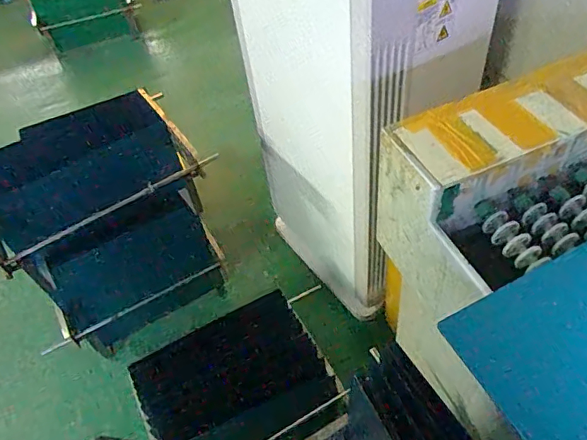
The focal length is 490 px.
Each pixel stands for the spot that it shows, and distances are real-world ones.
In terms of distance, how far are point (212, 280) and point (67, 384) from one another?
0.567m

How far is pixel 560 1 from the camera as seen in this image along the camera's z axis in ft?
3.378

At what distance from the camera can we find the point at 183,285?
1.633 metres

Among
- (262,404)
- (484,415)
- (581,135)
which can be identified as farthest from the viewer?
(262,404)

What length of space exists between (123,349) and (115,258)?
0.386 m

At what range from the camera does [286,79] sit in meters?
1.554

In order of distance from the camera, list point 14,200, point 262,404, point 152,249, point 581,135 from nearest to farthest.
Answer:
1. point 581,135
2. point 262,404
3. point 14,200
4. point 152,249

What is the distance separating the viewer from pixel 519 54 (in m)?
1.128

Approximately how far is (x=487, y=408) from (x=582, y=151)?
0.471m

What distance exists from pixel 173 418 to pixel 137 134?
81.2 cm

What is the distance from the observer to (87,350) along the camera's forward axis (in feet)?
5.248

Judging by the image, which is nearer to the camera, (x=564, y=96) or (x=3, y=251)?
(x=564, y=96)

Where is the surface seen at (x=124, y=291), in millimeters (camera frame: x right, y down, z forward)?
(-534, 226, 1558)

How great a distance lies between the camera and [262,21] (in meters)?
1.423

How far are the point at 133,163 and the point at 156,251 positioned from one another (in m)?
0.301

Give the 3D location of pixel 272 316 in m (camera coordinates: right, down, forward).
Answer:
(-0.057, 0.267, 1.357)

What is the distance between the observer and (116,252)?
1503 millimetres

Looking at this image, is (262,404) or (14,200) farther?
(14,200)

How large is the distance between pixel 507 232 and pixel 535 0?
693mm

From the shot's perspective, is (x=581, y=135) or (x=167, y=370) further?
(x=167, y=370)

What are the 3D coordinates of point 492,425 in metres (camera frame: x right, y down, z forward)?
(0.357, 0.368, 0.862)

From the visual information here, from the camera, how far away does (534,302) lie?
0.589 m

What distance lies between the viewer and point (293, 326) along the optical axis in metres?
1.333
